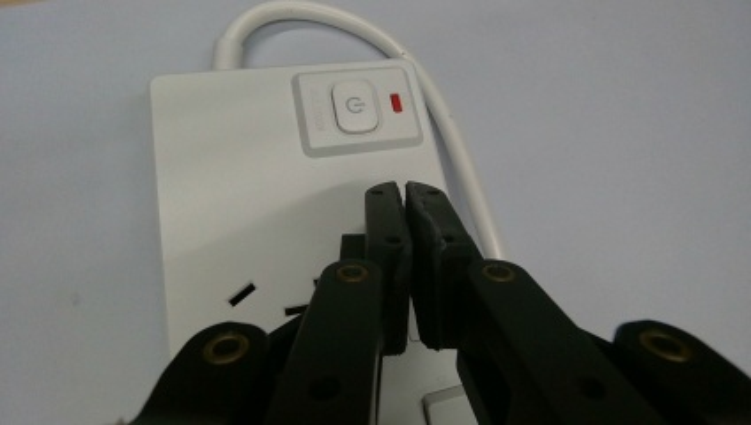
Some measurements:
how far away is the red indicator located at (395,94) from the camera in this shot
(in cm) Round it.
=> approximately 13 centimeters
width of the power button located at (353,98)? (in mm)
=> approximately 13 millimeters
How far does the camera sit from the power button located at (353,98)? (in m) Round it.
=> approximately 0.12 meters
